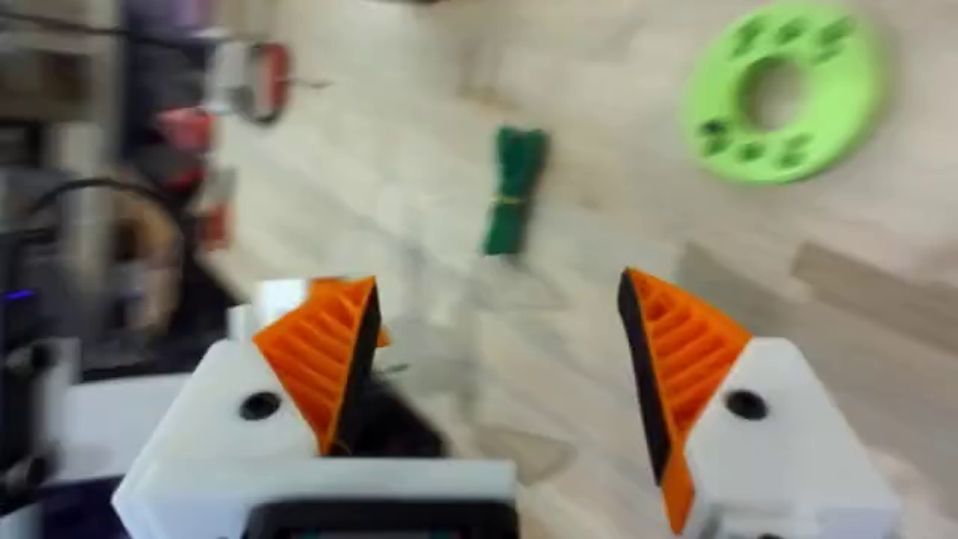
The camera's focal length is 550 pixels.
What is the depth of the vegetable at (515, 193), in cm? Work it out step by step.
Actual span ≈ 9.4 cm
Edge pixels: (509, 254), (523, 129)
Apparent span = √((523 − 509)² + (254 − 129)²) = 126 px
Distance from the camera = focal length × actual span ÷ apparent span = 550 × 9.4 ÷ 126 = 41.0 cm
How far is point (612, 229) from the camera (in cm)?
37.2
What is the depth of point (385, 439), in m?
0.546
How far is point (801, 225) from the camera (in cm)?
29.2
